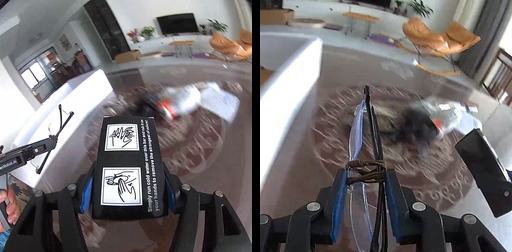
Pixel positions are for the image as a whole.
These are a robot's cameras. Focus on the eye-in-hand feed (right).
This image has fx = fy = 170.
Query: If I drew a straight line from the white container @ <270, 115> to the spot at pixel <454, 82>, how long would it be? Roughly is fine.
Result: Approximately 59 cm.
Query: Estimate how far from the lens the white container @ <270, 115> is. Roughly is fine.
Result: Approximately 17 cm.
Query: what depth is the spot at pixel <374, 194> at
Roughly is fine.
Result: Approximately 22 cm.
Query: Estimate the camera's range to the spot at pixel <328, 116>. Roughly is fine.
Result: Approximately 29 cm.
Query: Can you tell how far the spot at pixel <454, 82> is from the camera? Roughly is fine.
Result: Approximately 59 cm.
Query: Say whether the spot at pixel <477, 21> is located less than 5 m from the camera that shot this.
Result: Yes.
